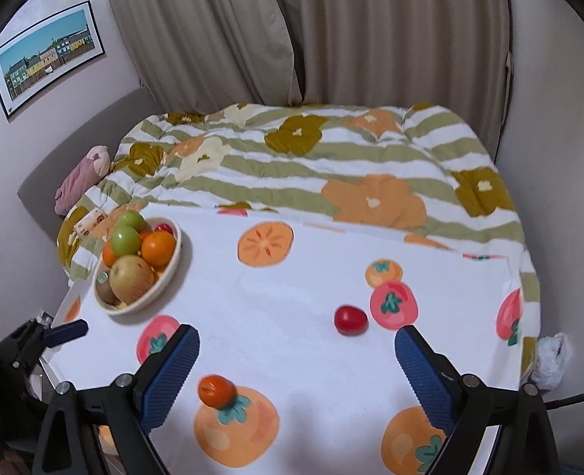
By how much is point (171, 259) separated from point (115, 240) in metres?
0.109

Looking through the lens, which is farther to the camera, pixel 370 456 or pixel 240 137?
pixel 240 137

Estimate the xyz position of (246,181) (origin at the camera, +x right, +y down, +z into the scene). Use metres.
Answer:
(-0.153, -0.189, 0.809)

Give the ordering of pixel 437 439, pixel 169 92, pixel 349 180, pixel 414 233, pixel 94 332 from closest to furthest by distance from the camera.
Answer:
pixel 437 439 → pixel 94 332 → pixel 414 233 → pixel 349 180 → pixel 169 92

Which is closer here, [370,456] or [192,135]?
[370,456]

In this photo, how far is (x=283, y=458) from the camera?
0.551 ft

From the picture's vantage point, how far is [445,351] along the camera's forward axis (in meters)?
0.209

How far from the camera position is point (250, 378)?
0.758 ft

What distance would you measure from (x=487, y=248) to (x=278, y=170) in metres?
0.653

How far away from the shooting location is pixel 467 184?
61.2cm

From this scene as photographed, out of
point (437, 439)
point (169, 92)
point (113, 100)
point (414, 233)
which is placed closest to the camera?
point (437, 439)

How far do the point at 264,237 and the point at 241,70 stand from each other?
1.208m

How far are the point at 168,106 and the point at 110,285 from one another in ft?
5.276

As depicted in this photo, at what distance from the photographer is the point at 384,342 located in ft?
0.765

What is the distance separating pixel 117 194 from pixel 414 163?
1.161 m

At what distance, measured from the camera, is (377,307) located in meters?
0.262

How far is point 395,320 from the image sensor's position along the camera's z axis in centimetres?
24.7

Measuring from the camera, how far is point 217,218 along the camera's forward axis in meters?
0.416

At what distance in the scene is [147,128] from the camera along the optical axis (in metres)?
1.135

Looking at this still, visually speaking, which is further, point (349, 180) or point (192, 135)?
point (192, 135)

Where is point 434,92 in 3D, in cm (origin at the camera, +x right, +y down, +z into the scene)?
(68.1, -72.3, 90.3)

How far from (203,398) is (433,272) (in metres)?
0.306

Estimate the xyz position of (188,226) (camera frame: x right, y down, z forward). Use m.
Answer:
(-0.185, -0.022, 0.416)
